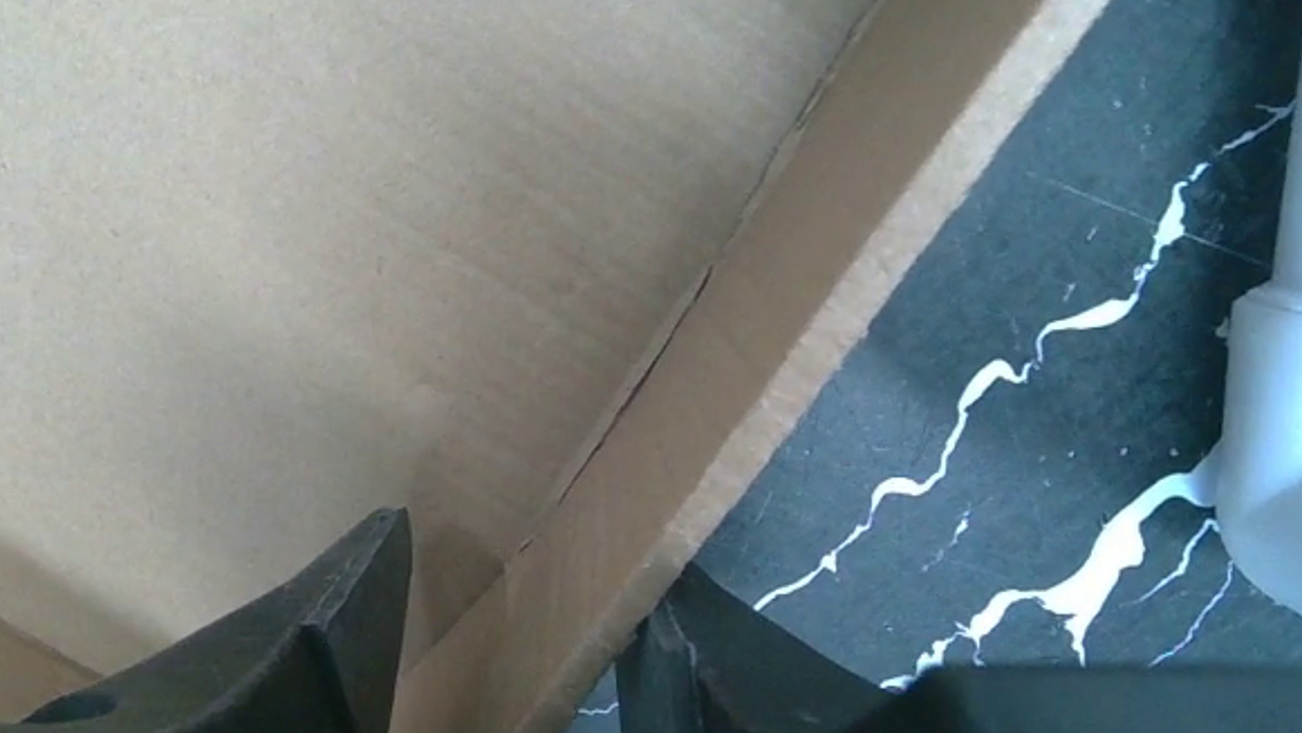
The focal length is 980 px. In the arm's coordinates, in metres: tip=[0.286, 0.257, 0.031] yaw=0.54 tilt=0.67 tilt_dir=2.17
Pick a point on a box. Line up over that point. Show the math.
Box: pixel (200, 205)
Going straight down, the gripper lands at: (510, 506)
Gap right in the image ≈ -0.046 m
Gap up in the image ≈ 0.049 m
Image right, in the arm's axes = (cos(yaw), sin(yaw)) = (cos(0.54), sin(0.54)) = (0.858, 0.514)
Image up, in the arm's axes = (-sin(yaw), cos(yaw)) = (-0.514, 0.858)
Move = gap right × image right + gap up × image up = -0.046 × (0.858, 0.514) + 0.049 × (-0.514, 0.858) = (-0.065, 0.018) m
Target = tip + move = (0.286, 0.257) + (-0.065, 0.018) = (0.221, 0.275) m
Distance to move = √((-0.065)² + 0.018²) = 0.067 m
Lined up before moving (within 0.02 m)? 0.067 ≥ 0.02, so no
